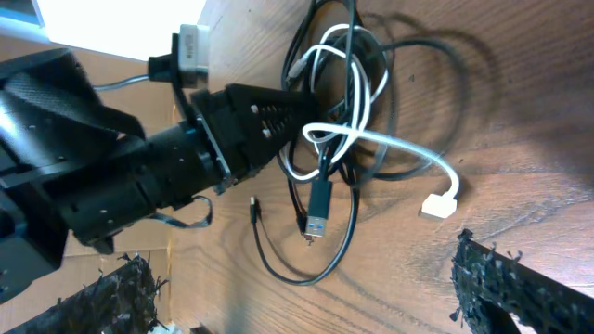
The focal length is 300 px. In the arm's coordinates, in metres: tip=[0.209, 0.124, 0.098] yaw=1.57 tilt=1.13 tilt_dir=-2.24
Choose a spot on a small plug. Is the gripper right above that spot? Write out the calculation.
Small plug: at (440, 205)
Where the gripper would land: (483, 254)
Gap right in the picture ≈ -0.018 m
Gap up in the picture ≈ 0.025 m
Picture right, in the arm's axes = (cos(yaw), sin(yaw)) = (cos(1.57), sin(1.57)) = (0.001, 1.000)
Picture up, in the arm's axes = (-sin(yaw), cos(yaw)) = (-1.000, 0.001)
Move = gap right · picture right + gap up · picture up = -0.018 · (0.001, 1.000) + 0.025 · (-1.000, 0.001) = (-0.025, -0.018) m
Target = tip + move = (0.209, 0.124) + (-0.025, -0.018) = (0.184, 0.106) m
Length of the move = √((-0.025)² + (-0.018)²) = 0.031 m
Lined up (within 0.02 m)? 0.031 ≥ 0.02, so no
